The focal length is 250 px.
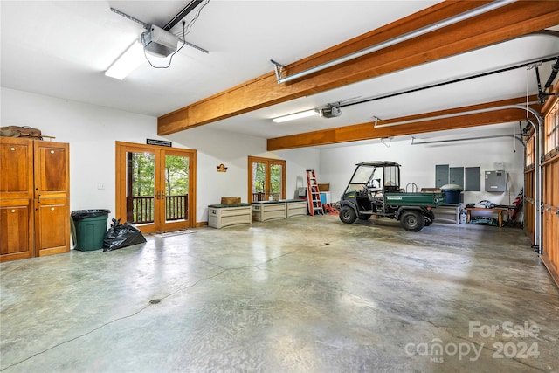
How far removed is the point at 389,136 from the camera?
656cm

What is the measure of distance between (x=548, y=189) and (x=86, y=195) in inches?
316

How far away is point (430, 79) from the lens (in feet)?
12.6

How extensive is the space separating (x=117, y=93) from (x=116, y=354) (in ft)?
14.2

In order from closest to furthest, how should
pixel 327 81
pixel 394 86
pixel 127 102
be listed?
1. pixel 327 81
2. pixel 394 86
3. pixel 127 102

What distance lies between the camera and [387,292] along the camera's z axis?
2.94 meters

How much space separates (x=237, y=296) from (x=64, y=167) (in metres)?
4.09

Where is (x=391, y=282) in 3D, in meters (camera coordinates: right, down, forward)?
(1.42, 1.22, 3.23)

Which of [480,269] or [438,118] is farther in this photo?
[438,118]

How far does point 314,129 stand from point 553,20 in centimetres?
568

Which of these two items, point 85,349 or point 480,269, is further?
point 480,269

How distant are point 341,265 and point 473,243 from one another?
344 centimetres

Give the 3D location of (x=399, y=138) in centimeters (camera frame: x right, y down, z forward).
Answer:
(411, -164, 870)

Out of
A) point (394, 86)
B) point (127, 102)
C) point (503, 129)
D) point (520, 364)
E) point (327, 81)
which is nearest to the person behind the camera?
point (520, 364)

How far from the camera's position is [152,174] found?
20.8 ft

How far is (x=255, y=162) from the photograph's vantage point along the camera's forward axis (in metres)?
9.00

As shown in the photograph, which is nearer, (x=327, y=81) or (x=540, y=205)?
(x=327, y=81)

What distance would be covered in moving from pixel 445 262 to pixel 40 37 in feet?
19.9

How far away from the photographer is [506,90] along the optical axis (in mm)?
4316

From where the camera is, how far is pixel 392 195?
682 cm

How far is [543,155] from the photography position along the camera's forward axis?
13.4ft

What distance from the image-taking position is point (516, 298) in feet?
9.10

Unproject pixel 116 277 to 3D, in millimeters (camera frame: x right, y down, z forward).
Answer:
(-2171, 1211, 3393)
